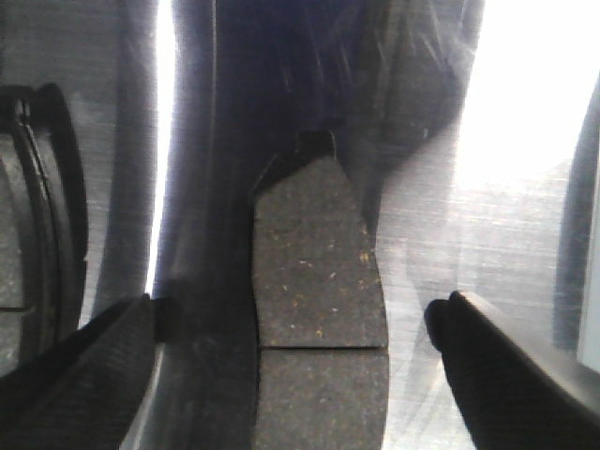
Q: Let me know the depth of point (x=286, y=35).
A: Roughly 13.3 centimetres
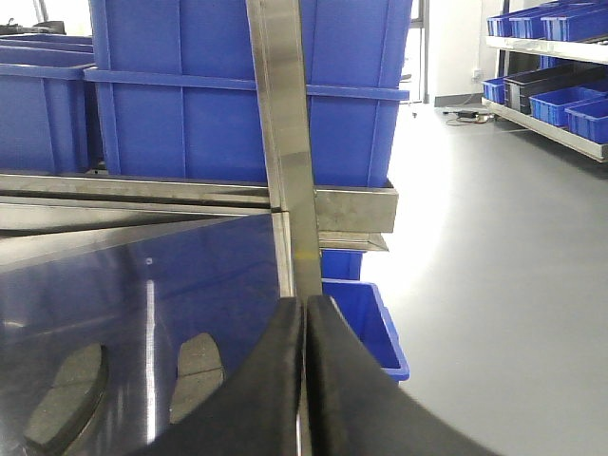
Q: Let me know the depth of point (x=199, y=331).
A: Roughly 40.9 centimetres
